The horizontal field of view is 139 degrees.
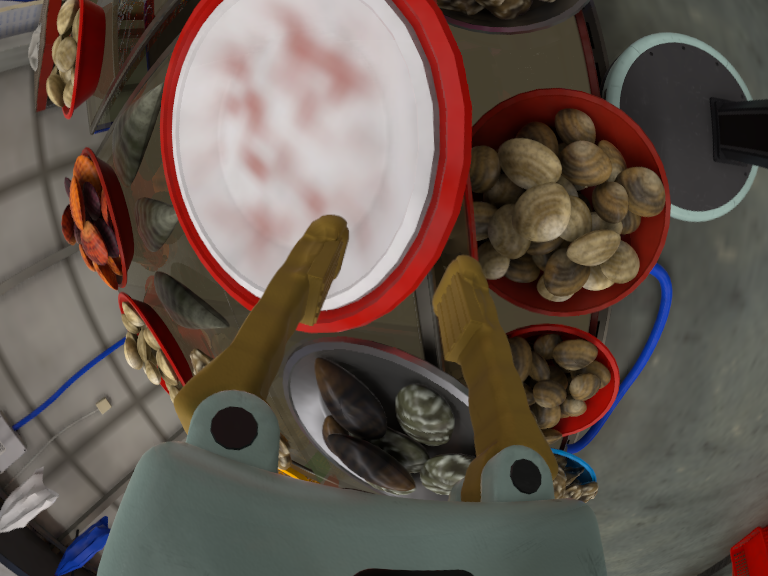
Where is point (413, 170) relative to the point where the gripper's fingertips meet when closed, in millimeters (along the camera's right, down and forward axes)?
(13, -61, 44)

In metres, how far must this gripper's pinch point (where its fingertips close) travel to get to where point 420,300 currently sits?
0.136

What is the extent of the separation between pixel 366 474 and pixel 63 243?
5.972ft

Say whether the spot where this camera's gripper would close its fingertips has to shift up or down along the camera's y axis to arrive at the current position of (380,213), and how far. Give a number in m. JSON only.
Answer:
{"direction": "up", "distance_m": 0.044}

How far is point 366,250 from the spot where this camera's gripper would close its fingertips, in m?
0.102

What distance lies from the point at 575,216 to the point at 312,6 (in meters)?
0.429

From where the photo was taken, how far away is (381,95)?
194mm

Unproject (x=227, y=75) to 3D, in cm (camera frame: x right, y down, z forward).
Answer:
(-15.5, -21.1, 23.8)

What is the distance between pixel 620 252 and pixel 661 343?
67.0cm

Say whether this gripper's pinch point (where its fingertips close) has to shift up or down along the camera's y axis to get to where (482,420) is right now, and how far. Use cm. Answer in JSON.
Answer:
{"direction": "down", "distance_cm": 4.9}

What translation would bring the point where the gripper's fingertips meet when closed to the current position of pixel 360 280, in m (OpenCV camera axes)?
(-0.021, 0.004, 0.095)

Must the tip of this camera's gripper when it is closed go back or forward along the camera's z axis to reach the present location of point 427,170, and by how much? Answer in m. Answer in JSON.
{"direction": "forward", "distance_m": 0.035}

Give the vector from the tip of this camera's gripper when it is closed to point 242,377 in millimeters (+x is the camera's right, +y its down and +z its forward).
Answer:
(-35, 29, -73)

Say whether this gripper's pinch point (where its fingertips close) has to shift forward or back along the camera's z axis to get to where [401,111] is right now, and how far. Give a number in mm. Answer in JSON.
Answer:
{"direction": "forward", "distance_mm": 42}

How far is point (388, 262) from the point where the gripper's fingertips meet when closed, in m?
0.076

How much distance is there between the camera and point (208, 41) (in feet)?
0.656

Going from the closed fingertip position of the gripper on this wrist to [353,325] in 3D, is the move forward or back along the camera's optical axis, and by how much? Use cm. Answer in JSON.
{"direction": "forward", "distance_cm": 10.9}

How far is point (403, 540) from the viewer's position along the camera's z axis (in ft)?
0.112

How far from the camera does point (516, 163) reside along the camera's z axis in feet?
1.337

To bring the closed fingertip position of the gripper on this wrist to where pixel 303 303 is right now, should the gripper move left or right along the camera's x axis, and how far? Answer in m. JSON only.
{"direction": "left", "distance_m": 0.030}
